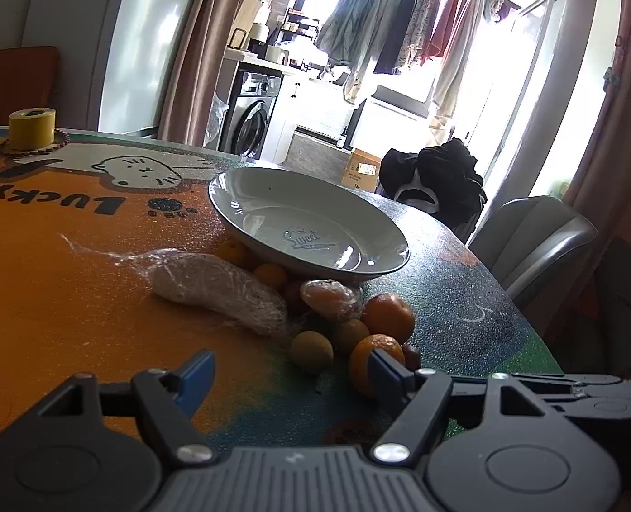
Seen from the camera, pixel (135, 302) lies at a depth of 8 inches.
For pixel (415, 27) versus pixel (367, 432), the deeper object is pixel (415, 27).
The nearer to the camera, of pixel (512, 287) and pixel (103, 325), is pixel (103, 325).
